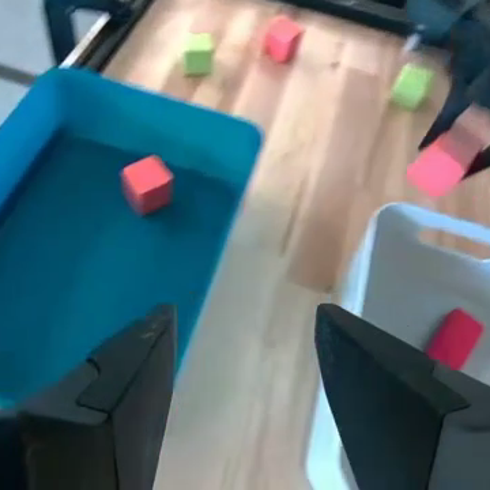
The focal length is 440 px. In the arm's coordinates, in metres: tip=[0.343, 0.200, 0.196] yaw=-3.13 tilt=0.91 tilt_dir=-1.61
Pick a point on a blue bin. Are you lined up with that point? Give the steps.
Blue bin: pixel (30, 266)
Spot straight below the gripper: (208, 448)
Offset right in the picture ≈ -0.137 m
Offset up in the picture ≈ 0.126 m
Picture right, in the arm's axes = (cos(yaw), sin(yaw)) = (cos(-3.13), sin(-3.13)) = (-1.000, -0.012)
Picture up, in the arm's axes = (-sin(yaw), cos(yaw)) = (0.012, -1.000)
Move = offset right · picture right + offset up · picture up = -0.137 · (-1.000, -0.012) + 0.126 · (0.012, -1.000) = (0.139, -0.124) m
New position = tip + move = (0.343, 0.200) + (0.139, -0.124) = (0.482, 0.076) m
Distance to move = √(0.139² + (-0.124)²) = 0.186 m
Lined up (within 0.02 m)? 0.186 ≥ 0.02, so no
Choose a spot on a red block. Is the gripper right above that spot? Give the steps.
Red block: pixel (146, 176)
Spot straight below the gripper: (208, 448)
Offset right in the picture ≈ -0.053 m
Offset up in the picture ≈ 0.195 m
Picture right, in the arm's axes = (cos(yaw), sin(yaw)) = (cos(-3.13), sin(-3.13)) = (-1.000, -0.012)
Picture up, in the arm's axes = (-sin(yaw), cos(yaw)) = (0.012, -1.000)
Move = offset right · picture right + offset up · picture up = -0.053 · (-1.000, -0.012) + 0.195 · (0.012, -1.000) = (0.055, -0.194) m
New position = tip + move = (0.343, 0.200) + (0.055, -0.194) = (0.398, 0.006) m
Distance to move = √(0.055² + (-0.194)²) = 0.202 m
Lined up (within 0.02 m)? 0.202 ≥ 0.02, so no
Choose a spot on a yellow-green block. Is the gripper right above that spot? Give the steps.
Yellow-green block: pixel (411, 86)
Spot straight below the gripper: (208, 448)
Offset right in the picture ≈ 0.207 m
Offset up in the picture ≈ 0.344 m
Picture right, in the arm's axes = (cos(yaw), sin(yaw)) = (cos(-3.13), sin(-3.13)) = (-1.000, -0.012)
Picture up, in the arm's axes = (-sin(yaw), cos(yaw)) = (0.012, -1.000)
Move = offset right · picture right + offset up · picture up = 0.207 · (-1.000, -0.012) + 0.344 · (0.012, -1.000) = (-0.203, -0.346) m
New position = tip + move = (0.343, 0.200) + (-0.203, -0.346) = (0.140, -0.146) m
Distance to move = √((-0.203)² + (-0.346)²) = 0.401 m
Lined up (within 0.02 m)? 0.401 ≥ 0.02, so no
